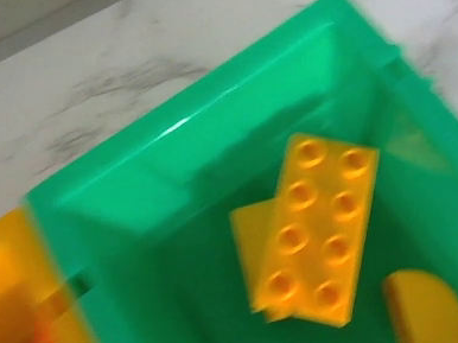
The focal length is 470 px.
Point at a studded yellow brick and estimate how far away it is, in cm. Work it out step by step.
Location: (315, 230)
Endpoints: (299, 317), (335, 142)
Span in the image = sqrt((335 - 299)^2 + (317 - 142)^2) = 179 px
Real span ≈ 6.4 cm
Distance = focal length * real span / span in the image = 470 * 6.4 / 179 = 16.8 cm
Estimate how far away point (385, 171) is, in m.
0.18
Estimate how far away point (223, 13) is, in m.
0.24
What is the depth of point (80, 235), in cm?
13.9
